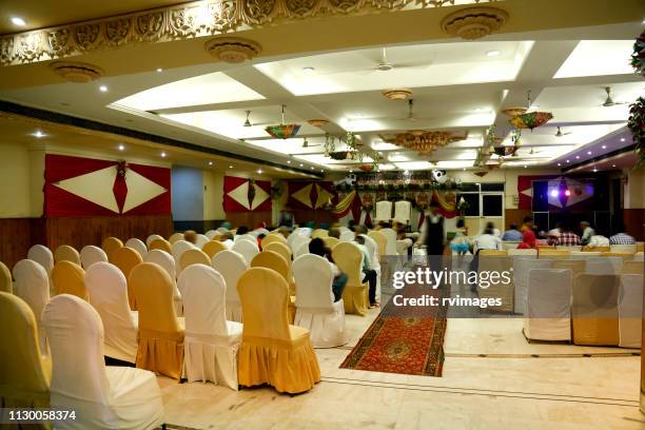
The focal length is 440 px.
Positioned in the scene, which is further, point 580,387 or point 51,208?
point 51,208

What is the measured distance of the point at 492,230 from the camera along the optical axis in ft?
30.1

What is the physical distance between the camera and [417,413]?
329cm

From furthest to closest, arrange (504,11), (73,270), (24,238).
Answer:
(24,238) → (73,270) → (504,11)

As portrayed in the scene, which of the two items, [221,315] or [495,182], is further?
[495,182]

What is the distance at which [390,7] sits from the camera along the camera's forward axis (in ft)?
10.5

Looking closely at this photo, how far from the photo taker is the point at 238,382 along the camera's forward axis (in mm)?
3721

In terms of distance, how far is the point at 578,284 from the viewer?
4.91 m

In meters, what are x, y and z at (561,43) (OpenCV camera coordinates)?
(2.47, -1.77, 4.55)

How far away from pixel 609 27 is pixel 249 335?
13.8 ft

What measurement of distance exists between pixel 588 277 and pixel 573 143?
924cm

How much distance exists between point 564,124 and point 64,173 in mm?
10822

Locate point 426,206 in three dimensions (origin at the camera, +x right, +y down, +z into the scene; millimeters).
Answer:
(4287, -370, 18156)

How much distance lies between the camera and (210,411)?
334 cm

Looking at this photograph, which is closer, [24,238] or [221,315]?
[221,315]

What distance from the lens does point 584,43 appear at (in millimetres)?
5320

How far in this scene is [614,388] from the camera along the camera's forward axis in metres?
3.72

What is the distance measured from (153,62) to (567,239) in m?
9.96

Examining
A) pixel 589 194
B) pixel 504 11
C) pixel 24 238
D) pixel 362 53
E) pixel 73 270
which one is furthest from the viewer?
pixel 589 194

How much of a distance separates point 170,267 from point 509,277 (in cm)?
483

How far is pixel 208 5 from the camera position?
3.59 metres

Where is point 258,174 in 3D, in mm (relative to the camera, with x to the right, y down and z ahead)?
(-2696, -1716, 18594)

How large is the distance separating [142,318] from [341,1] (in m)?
3.16
